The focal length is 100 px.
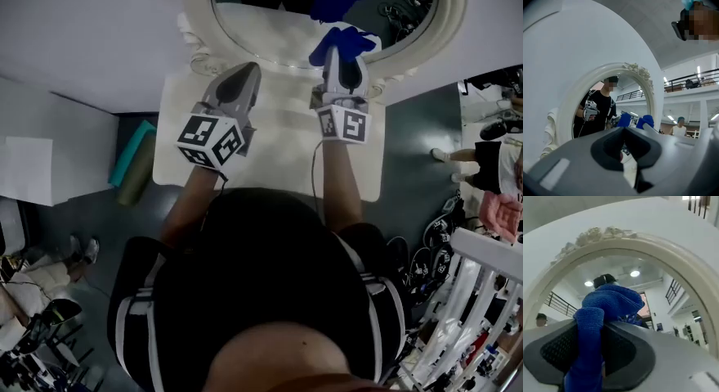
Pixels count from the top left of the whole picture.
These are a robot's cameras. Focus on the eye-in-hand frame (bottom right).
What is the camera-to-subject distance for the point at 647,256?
0.833ft

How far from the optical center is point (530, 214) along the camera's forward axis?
1.836 m

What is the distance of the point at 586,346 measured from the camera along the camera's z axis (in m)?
0.092

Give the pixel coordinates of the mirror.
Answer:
(642, 278)

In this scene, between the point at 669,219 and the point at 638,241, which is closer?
the point at 638,241

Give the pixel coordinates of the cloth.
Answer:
(592, 361)

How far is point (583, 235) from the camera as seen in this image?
27.2cm

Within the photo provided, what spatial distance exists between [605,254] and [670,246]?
7.81 inches

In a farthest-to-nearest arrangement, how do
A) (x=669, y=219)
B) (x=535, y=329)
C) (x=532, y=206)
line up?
(x=532, y=206) > (x=669, y=219) > (x=535, y=329)

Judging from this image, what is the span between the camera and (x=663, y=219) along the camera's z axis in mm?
336

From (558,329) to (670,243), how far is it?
10.26 inches

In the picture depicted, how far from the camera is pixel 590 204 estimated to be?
250.3 cm

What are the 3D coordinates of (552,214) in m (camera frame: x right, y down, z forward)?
(-2.529, -3.098, 2.320)

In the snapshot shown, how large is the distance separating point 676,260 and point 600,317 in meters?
0.197

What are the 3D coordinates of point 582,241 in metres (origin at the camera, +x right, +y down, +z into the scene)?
(-0.124, -0.176, 0.275)

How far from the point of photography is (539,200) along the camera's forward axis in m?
1.545

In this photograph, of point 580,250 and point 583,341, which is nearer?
point 583,341

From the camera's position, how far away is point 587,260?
12.59 inches

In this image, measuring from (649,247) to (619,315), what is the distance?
0.195 metres
